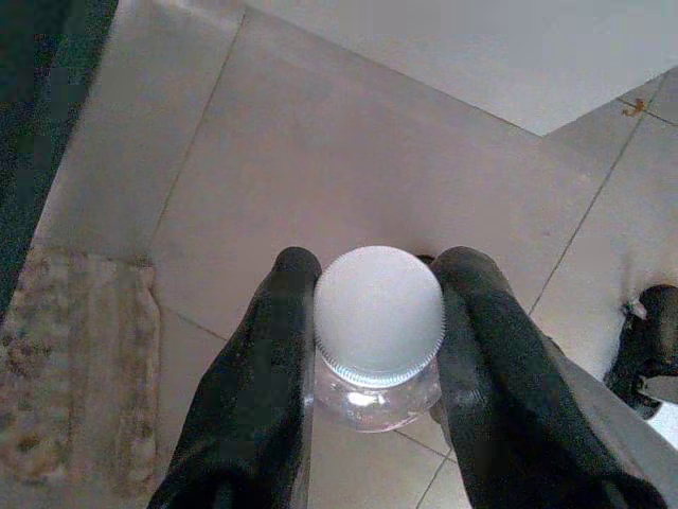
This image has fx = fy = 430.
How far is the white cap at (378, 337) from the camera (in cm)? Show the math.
Physical span: about 2.8 cm
Edges: (378, 246), (378, 387)
Span in the image = 387 - 246 = 141 px
Distance from the camera = focal length * physical span / span in the image = 430 * 2.8 / 141 = 8.5 cm
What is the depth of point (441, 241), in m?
0.639
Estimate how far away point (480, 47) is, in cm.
43.4
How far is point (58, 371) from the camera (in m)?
0.753
